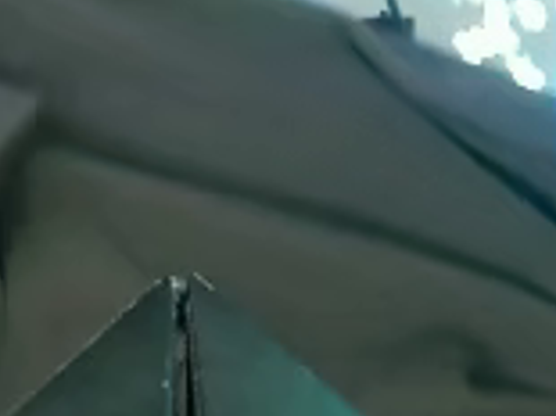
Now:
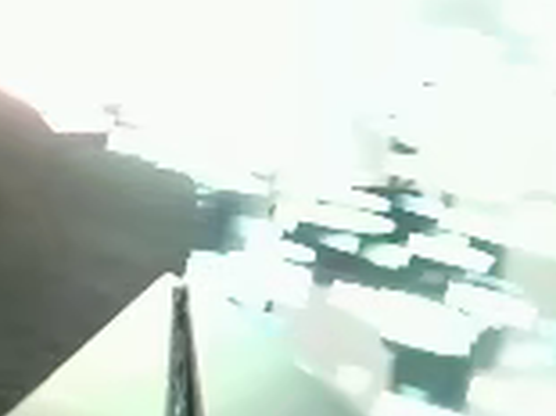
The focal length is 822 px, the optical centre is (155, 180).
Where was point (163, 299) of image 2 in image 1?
on the gripper
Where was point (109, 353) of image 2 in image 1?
on the gripper
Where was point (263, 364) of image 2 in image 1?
on the gripper
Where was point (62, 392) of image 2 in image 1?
on the gripper
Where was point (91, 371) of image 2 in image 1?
on the gripper
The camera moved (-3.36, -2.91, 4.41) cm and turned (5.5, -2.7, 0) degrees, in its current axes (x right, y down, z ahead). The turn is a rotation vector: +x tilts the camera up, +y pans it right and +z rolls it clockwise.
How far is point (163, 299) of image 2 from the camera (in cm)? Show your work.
In image 1: it moves with the camera, so can't triangulate
Estimated depth: about 15.0 cm
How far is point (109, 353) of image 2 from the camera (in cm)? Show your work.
In image 1: it moves with the camera, so can't triangulate
Estimated depth: about 12.7 cm
